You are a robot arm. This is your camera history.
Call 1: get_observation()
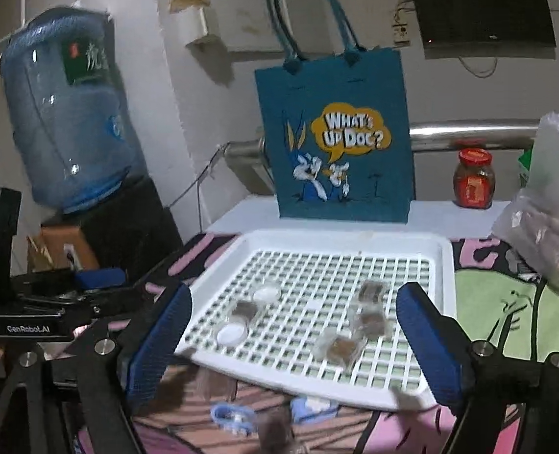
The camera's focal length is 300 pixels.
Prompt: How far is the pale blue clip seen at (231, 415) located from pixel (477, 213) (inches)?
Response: 19.9 inches

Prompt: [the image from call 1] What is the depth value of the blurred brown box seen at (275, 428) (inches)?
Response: 8.4 inches

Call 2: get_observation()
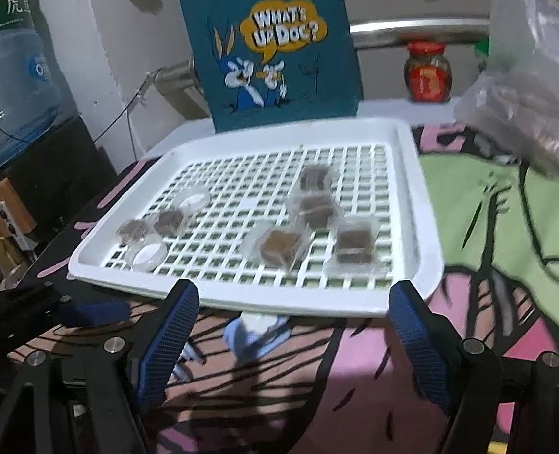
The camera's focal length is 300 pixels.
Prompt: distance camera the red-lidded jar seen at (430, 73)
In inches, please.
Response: 15.6 inches

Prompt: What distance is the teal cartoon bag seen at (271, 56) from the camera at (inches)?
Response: 17.1 inches

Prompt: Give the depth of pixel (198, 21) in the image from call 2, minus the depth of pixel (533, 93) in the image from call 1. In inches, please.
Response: -26.2 inches

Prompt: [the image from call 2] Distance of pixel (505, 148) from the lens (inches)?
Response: 10.7 inches

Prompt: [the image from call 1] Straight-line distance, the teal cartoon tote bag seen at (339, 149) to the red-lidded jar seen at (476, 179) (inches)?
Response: 10.3 inches

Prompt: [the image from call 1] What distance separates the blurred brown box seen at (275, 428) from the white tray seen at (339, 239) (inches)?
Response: 11.4 inches

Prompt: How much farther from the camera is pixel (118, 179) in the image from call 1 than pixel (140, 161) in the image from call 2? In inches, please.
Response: 3.0 inches

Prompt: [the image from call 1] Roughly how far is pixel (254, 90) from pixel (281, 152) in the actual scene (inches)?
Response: 14.8 inches

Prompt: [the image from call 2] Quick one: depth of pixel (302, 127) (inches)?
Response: 14.0 inches

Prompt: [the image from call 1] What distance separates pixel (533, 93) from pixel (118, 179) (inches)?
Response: 74.8 inches

